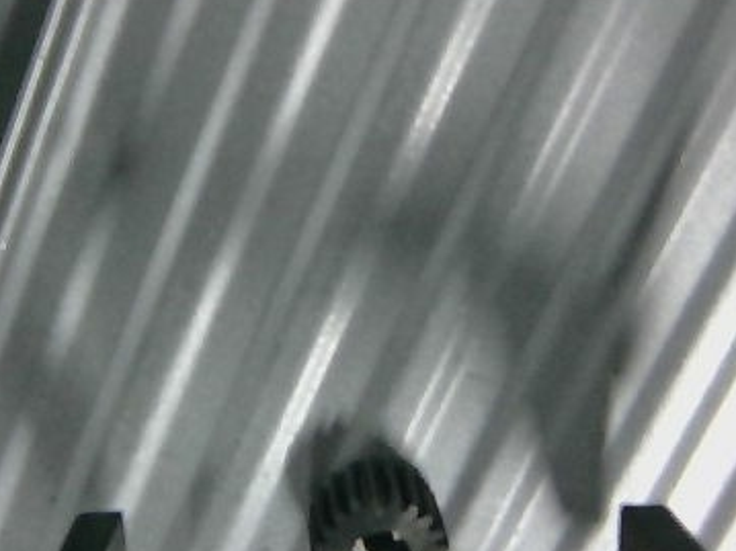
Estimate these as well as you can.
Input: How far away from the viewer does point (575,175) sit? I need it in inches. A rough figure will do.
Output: About 6 inches
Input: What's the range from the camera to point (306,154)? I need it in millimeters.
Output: About 145 millimeters
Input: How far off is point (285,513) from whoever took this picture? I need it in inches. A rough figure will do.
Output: About 6 inches
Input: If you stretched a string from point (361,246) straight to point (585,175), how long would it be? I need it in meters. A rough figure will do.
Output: About 0.04 meters
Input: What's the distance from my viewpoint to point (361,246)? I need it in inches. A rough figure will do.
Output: About 6 inches
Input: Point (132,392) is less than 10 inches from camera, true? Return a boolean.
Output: True
